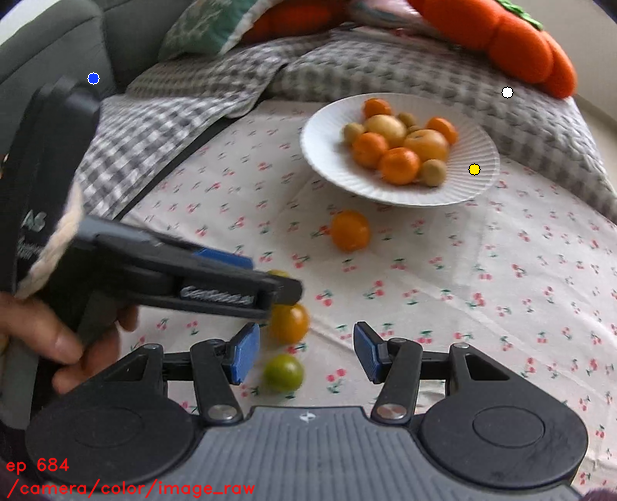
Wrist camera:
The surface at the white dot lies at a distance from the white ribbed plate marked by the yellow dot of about 18.8 centimeters.
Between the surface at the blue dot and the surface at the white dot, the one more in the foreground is the surface at the white dot.
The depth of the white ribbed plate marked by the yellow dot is 24.3 centimeters.
